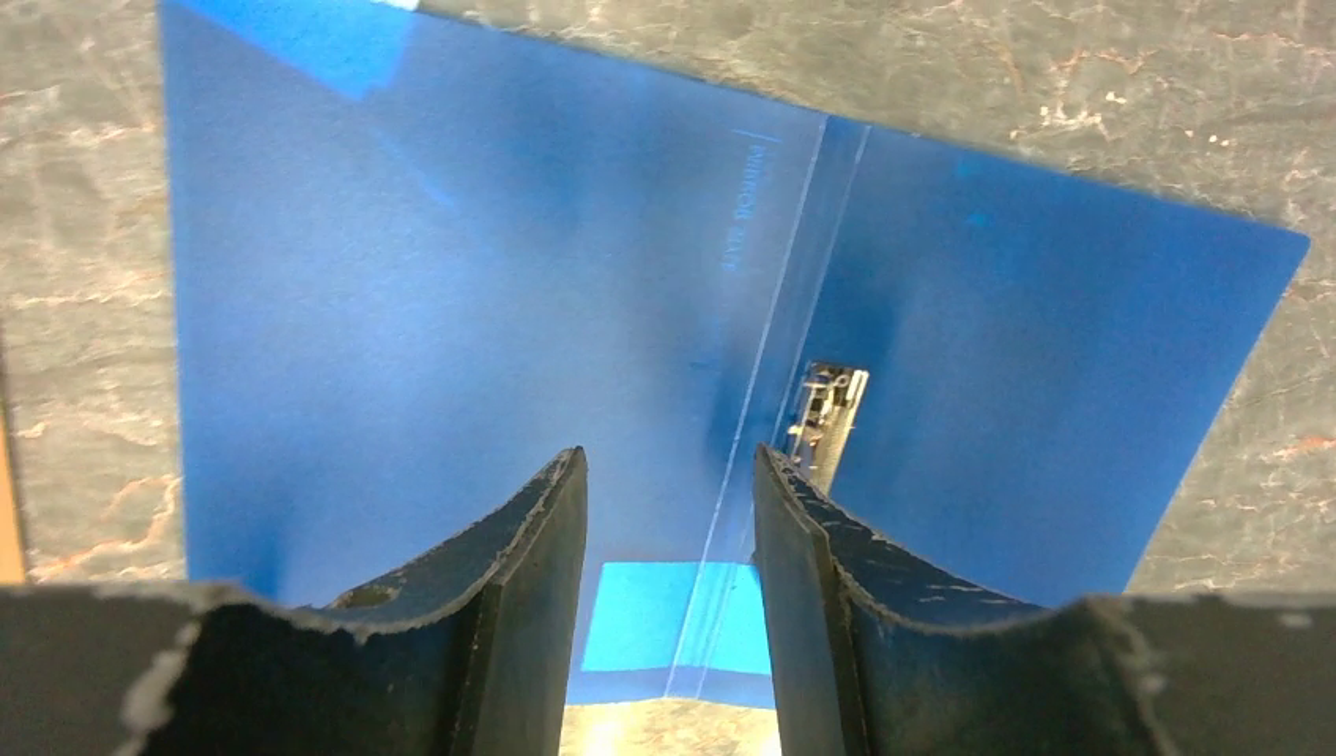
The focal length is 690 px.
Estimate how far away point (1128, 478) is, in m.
0.382
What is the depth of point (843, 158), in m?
0.286
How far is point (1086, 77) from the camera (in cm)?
28.9
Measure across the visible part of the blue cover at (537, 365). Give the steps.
Real span ≈ 51.0 cm
Edges: (177, 273), (1155, 524)
Span in pixels = √((1155 − 177)² + (524 − 273)²) = 1010 px
